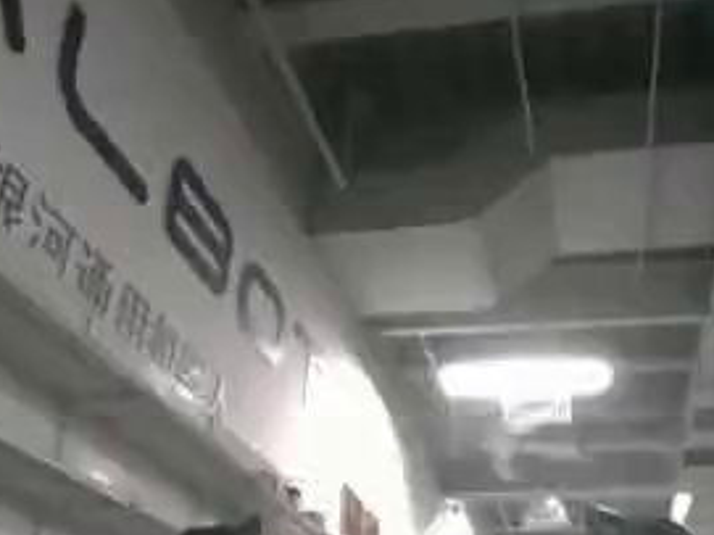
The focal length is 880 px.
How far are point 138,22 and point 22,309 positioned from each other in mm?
1851

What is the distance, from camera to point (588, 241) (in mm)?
6409

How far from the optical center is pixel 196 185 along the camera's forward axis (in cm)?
415.4

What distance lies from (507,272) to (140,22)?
11.731ft

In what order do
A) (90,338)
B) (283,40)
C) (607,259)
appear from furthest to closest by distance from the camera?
(607,259) > (283,40) > (90,338)

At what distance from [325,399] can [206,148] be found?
230.2cm

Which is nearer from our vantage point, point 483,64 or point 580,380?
point 483,64

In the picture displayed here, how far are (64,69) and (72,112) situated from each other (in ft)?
0.468

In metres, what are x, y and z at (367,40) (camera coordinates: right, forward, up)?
(0.069, 5.370, 1.356)

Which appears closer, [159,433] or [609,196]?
[159,433]

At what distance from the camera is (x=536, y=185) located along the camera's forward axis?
18.571 feet

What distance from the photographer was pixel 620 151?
17.593ft

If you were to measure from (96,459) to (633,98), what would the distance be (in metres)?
3.952

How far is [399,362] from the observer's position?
26.910 ft

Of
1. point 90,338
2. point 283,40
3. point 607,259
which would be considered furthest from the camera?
point 607,259

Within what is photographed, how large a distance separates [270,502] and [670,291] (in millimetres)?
4136

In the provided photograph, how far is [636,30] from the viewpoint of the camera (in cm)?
493.7

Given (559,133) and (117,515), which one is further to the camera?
(559,133)

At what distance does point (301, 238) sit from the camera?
5.697 m

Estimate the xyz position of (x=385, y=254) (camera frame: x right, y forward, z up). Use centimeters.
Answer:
(20.6, 607.2, 8.3)

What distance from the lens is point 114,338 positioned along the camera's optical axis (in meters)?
3.287

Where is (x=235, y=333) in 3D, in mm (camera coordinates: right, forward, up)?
(-618, 4503, -343)

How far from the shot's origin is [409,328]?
7.221 metres
